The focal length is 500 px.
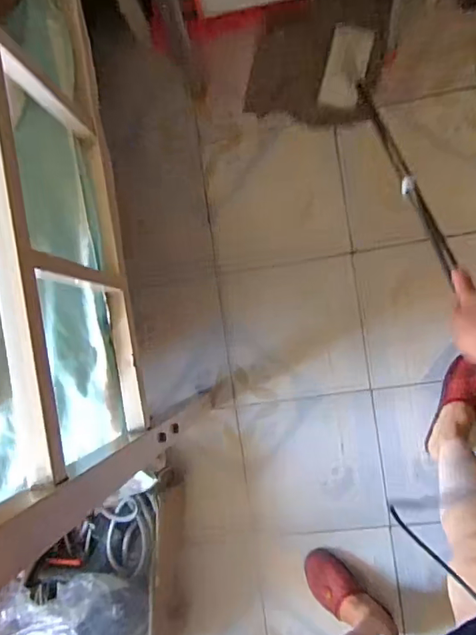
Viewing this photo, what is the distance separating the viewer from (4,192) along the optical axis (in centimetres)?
43.2

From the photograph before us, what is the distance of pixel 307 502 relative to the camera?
3.490ft

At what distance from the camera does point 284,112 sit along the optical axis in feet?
3.654

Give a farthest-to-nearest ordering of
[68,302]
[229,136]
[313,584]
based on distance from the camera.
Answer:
[229,136] → [313,584] → [68,302]

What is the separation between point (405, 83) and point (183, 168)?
1.681 ft

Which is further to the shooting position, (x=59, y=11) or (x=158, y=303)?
(x=158, y=303)

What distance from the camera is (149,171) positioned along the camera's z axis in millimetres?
1103

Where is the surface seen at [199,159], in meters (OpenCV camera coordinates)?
(-0.084, -0.343, 1.124)

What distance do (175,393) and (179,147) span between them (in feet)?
1.753

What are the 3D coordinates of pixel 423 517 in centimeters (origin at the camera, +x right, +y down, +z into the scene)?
(37.7, 40.9, 101.2)

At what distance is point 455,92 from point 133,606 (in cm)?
123.6

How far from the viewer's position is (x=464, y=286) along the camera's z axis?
0.568 m

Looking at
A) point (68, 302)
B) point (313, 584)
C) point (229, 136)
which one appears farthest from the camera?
point (229, 136)

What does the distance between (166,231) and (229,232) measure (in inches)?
5.53

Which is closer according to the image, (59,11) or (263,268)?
(59,11)

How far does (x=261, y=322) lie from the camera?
1.136 meters

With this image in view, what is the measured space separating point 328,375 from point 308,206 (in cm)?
37.0

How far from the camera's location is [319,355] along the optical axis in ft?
3.595

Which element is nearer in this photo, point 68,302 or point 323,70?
point 68,302

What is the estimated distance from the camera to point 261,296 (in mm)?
1140

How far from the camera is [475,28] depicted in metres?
1.037

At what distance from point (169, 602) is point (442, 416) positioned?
698 mm

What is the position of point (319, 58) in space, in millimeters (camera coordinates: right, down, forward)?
(170, -539, 1093)
